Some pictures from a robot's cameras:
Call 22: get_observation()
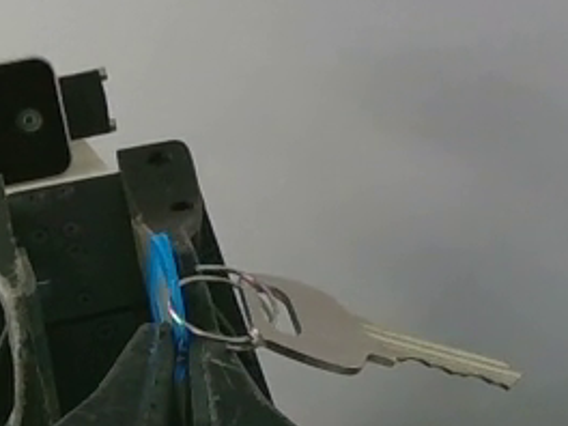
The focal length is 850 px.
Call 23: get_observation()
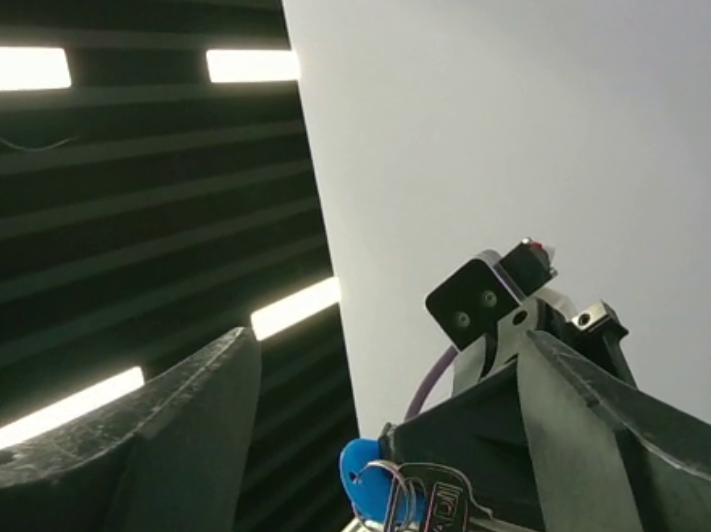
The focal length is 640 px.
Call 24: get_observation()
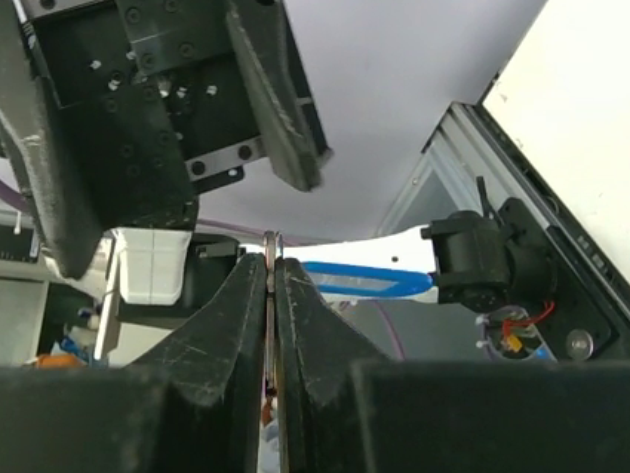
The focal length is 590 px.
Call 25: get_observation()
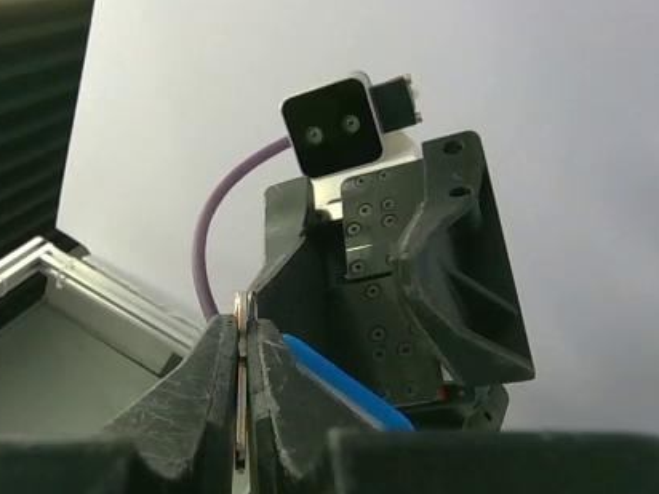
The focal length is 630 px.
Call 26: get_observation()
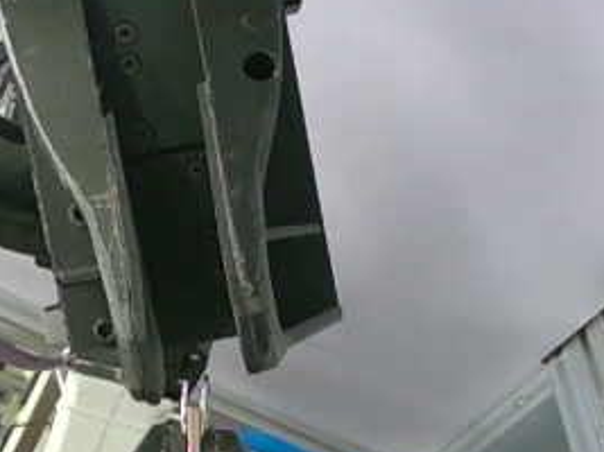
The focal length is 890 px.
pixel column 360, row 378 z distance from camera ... 86.3 centimetres.
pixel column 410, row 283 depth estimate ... 79.2 centimetres.
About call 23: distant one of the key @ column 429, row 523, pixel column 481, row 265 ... Pixel column 481, row 265.
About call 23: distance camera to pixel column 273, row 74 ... 342.4 centimetres.
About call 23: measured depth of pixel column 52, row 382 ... 280.3 centimetres.
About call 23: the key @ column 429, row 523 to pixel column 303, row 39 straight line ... 67.3 centimetres.
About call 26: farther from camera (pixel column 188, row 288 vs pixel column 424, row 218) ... Pixel column 424, row 218.
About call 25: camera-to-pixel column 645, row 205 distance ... 61.7 centimetres.
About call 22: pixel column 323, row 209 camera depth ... 64.2 centimetres.
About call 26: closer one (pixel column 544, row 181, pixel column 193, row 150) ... Pixel column 193, row 150.
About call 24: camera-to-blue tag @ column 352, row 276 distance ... 56.7 centimetres.
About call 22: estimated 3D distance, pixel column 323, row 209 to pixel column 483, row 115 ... 13.1 centimetres.
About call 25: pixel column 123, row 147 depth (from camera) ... 77.0 centimetres.
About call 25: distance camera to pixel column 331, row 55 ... 63.8 centimetres.
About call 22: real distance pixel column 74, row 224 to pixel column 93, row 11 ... 35.2 centimetres.
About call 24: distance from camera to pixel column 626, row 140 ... 56.8 centimetres.
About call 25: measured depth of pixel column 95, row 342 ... 337.9 centimetres.
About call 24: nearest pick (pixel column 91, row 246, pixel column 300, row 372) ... Pixel column 300, row 372.
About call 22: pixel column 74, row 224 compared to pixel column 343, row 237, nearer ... Pixel column 74, row 224.
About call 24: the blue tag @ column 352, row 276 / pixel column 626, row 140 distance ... 29.4 centimetres.
